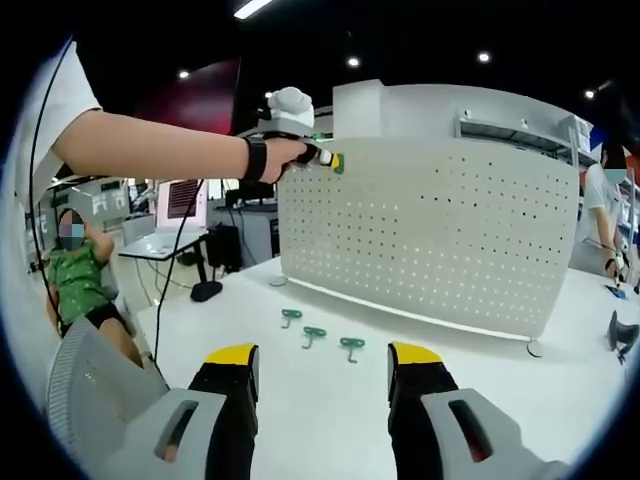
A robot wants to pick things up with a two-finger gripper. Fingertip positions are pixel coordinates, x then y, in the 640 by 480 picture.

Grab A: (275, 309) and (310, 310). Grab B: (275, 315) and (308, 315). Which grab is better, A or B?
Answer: B

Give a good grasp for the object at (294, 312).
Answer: [[274, 315], [309, 315]]

